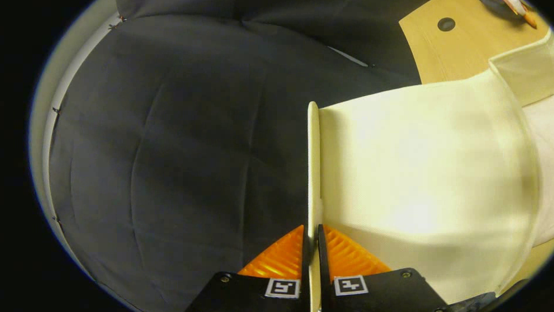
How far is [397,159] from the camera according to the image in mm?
157

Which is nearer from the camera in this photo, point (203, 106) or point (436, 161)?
point (436, 161)

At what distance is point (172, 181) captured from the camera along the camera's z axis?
1.460 feet

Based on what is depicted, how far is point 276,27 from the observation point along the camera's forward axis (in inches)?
21.52

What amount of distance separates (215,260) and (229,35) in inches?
32.49

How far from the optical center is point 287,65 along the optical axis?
1.824 feet

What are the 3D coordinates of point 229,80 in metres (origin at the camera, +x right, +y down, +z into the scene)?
(-0.154, -0.255, 0.518)

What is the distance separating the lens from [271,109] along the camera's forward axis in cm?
53.3

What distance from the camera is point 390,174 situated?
15.8cm

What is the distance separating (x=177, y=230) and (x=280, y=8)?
2.704 feet

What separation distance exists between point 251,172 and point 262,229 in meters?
0.184

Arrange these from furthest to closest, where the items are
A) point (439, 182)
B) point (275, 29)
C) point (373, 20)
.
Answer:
1. point (275, 29)
2. point (373, 20)
3. point (439, 182)

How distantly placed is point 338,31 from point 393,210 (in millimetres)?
683

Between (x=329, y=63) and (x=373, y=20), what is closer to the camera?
(x=373, y=20)

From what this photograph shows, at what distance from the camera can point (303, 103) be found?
55.3 cm

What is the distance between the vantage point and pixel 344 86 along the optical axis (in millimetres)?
571

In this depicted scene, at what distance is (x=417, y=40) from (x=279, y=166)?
1.819 ft

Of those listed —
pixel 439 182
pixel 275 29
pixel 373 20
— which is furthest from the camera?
pixel 275 29

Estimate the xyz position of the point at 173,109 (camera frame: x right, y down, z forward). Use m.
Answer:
(-0.305, -0.146, 0.473)

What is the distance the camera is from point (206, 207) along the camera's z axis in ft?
1.516

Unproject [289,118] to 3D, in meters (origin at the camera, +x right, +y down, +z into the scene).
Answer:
(0.033, -0.124, 0.539)

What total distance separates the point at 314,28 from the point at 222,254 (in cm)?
88.4

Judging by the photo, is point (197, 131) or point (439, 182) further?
point (197, 131)
